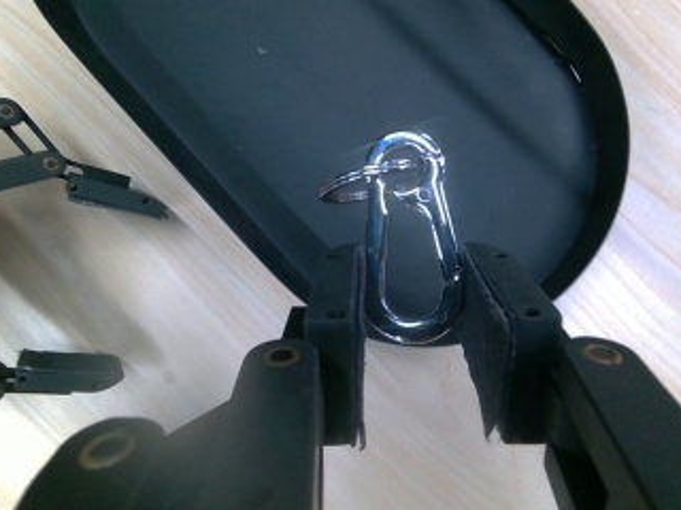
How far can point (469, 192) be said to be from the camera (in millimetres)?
202

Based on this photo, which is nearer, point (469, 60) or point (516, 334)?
point (516, 334)

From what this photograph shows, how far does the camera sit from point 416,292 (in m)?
0.209

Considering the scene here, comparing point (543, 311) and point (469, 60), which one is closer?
point (543, 311)

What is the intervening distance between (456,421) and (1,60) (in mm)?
282

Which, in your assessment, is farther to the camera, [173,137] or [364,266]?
[173,137]

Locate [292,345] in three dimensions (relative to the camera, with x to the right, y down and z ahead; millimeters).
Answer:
(-8, 15, 76)

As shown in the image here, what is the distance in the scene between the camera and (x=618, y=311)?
0.643 ft

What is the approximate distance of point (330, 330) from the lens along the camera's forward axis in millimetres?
77

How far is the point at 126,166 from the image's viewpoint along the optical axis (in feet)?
0.754

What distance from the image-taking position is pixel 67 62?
233mm

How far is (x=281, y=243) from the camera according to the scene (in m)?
0.217

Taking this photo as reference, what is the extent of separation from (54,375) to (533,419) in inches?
7.80

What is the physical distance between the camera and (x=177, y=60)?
0.727 feet

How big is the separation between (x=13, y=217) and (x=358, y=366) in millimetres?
234

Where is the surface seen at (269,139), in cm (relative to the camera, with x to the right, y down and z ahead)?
(-3.2, -5.3, 21.6)

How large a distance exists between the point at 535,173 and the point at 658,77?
6.7 cm

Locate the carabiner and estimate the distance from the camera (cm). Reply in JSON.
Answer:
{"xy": [407, 243], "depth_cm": 20.8}

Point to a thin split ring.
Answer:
(362, 179)

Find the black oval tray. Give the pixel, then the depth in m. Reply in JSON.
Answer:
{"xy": [243, 109], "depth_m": 0.217}
